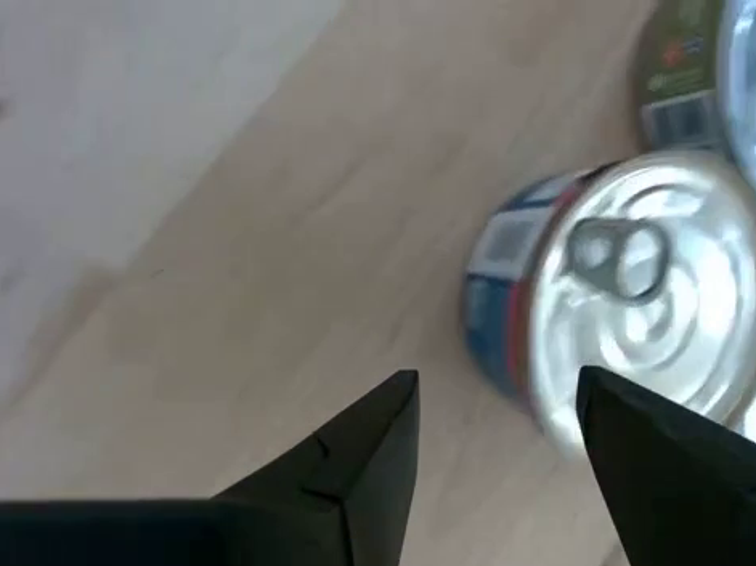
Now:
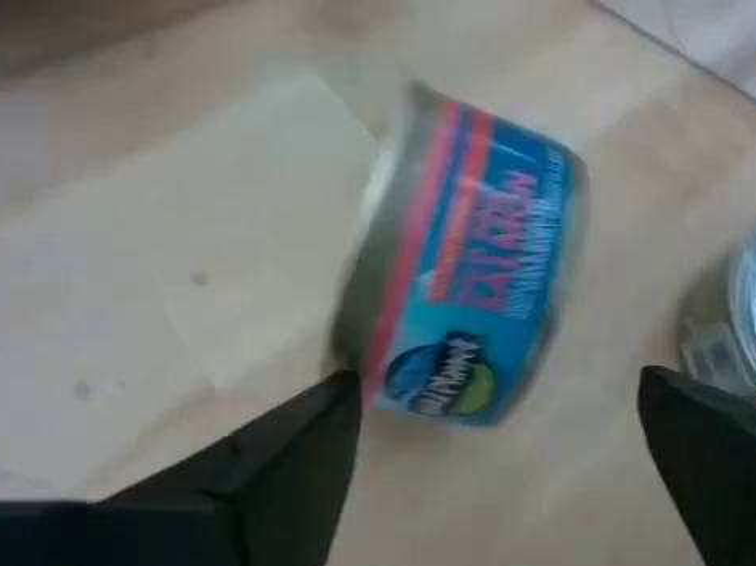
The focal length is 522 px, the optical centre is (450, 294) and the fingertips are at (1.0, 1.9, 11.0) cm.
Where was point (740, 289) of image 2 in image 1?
[722, 37]
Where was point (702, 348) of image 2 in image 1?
[667, 111]
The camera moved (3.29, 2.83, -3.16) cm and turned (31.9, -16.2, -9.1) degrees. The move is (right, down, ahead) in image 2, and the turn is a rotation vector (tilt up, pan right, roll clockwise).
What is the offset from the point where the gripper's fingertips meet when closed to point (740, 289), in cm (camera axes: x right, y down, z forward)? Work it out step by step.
Same point in image 1: (722, 37)
Lens distortion: small
Corrected for the turn = (722, 37) rotated by (-31.9, 16.2, 9.1) degrees = (931, 390)
Parallax in x = 931 - 740 = 191 px
Pixels from centre = 931 - 450 = 481 px
Depth = (focal length * move right - pixels from centre * move ahead) / parallax = (522 * 3.29 - 481 * (-3.16)) / 191 = (1717.38 - (-1519.96)) / 191 = 3237.34 / 191 = 16.9 cm
Right of the camera = (x - centre x) * depth / focal length = (740 - 450) * 16.9 / 522 = 9.4 cm
Down from the camera = (y - centre y) * depth / focal length = (289 - 294) * 16.9 / 522 = -0.2 cm
Offset = (right, down, depth) - fingertips = (9.4, -0.2, 16.9) - (1.0, 1.9, 11.0) = (8.4, -2.1, 5.9) cm
Between the fingers? no
